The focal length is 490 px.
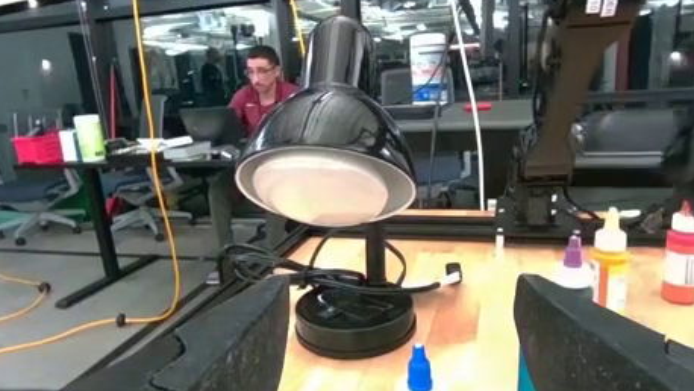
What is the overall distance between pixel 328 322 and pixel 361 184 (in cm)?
18.4

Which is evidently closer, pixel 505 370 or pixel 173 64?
pixel 505 370

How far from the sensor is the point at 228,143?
244.4 cm

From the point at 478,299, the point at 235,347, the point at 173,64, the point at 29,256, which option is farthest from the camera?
the point at 173,64

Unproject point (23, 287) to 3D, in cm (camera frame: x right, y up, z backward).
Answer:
(-191.3, -54.3, -292.0)

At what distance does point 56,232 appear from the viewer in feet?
13.10

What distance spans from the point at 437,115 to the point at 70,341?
1976 millimetres

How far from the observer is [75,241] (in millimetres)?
3728

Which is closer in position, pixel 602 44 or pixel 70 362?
pixel 602 44

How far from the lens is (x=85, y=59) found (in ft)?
12.60

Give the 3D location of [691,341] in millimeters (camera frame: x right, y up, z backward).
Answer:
(328, -139, -448)

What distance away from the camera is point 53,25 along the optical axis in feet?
12.51

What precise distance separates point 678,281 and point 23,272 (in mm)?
3639

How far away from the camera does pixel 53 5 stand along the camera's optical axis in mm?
3774

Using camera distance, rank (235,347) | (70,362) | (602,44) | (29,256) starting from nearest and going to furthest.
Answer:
1. (235,347)
2. (602,44)
3. (70,362)
4. (29,256)

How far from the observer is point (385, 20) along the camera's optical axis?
2541mm

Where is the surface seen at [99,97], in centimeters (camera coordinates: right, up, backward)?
(-183.4, 72.3, -369.2)

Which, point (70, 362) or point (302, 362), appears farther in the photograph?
point (70, 362)

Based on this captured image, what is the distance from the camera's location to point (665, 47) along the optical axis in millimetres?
2742

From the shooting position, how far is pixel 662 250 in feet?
2.17

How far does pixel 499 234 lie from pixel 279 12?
9.763 feet

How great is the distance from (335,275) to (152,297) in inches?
94.61

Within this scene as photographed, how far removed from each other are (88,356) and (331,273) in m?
2.00
